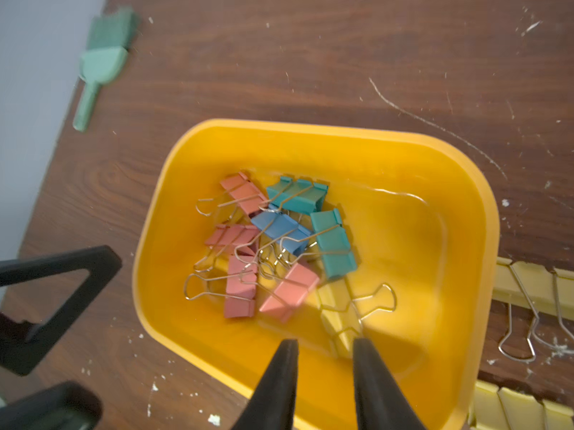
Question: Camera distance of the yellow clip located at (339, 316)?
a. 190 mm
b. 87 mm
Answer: a

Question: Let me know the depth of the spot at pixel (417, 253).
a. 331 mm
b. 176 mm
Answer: b

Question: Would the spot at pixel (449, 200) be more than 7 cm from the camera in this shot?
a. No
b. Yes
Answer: b

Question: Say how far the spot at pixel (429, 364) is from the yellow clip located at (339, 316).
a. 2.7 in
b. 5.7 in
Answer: a

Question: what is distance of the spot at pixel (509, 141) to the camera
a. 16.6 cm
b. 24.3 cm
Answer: a

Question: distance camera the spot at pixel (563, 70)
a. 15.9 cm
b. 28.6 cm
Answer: a

